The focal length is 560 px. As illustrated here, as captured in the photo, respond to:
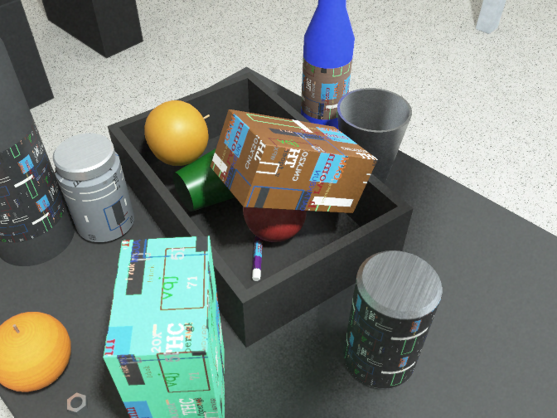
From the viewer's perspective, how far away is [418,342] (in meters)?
0.45

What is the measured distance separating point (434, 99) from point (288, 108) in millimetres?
1381

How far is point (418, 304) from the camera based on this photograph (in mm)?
422

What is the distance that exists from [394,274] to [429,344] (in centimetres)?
13.3

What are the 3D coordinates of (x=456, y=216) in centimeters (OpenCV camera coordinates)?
(20.6, 0.9, 65.1)

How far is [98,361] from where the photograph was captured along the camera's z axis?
520 mm

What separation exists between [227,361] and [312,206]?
0.17 metres

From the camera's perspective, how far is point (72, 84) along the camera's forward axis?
6.536 feet

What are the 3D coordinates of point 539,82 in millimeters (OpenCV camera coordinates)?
(919, -446, 1996)

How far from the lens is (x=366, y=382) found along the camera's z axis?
499mm

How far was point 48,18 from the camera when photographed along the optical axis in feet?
7.56

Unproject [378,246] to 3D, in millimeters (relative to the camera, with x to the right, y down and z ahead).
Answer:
(101, 38, 564)

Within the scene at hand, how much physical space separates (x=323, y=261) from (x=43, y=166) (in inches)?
11.50

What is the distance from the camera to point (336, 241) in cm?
52.6

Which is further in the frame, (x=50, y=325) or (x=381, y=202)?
(x=381, y=202)

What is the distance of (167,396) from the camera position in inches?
15.01

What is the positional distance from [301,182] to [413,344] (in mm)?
171

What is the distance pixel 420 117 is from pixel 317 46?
4.234 ft

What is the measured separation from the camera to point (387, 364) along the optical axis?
0.47m
